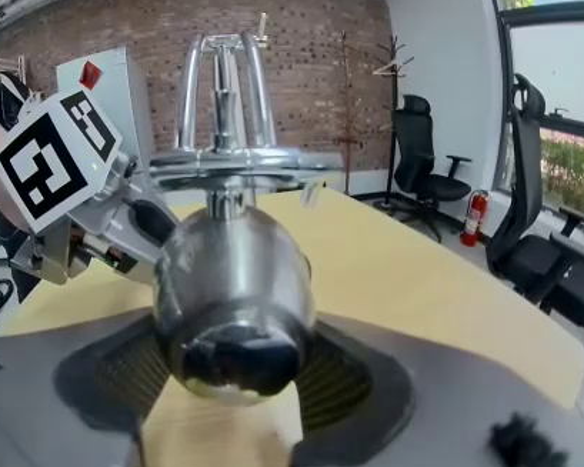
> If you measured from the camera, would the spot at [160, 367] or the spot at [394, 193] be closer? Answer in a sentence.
Between the spot at [160, 367] and the spot at [394, 193], the one that comes first in depth is the spot at [160, 367].
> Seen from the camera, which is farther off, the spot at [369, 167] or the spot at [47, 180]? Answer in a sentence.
Between the spot at [369, 167] and the spot at [47, 180], the object deeper in the scene is the spot at [369, 167].
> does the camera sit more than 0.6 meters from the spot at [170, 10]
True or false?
True
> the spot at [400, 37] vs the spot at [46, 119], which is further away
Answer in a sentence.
In this photo, of the spot at [400, 37] and the spot at [46, 119], the more distant one is the spot at [400, 37].
